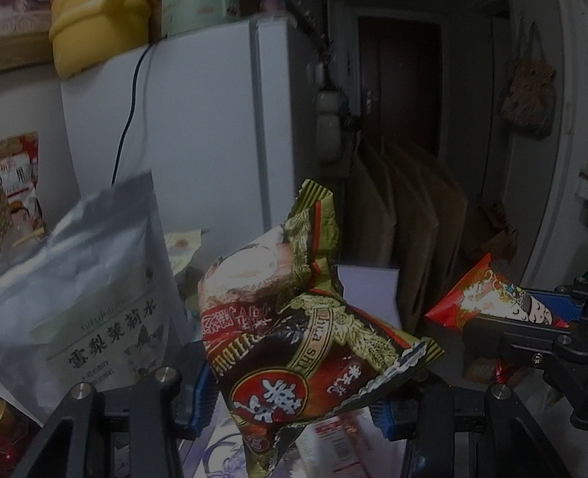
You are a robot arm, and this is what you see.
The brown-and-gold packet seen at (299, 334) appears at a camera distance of 70 mm.
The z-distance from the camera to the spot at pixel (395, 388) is 68 mm.
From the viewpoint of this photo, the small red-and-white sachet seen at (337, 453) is 228 mm away.
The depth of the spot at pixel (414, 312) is 551 mm.
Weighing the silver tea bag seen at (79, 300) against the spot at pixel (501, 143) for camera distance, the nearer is the silver tea bag seen at (79, 300).
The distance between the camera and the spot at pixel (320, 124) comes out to 1090 mm.
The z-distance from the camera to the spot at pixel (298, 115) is 454 mm.
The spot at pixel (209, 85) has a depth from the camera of 394 mm.
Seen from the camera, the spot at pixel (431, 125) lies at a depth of 2851 mm.
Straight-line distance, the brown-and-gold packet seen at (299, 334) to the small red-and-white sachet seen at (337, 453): 246 mm.
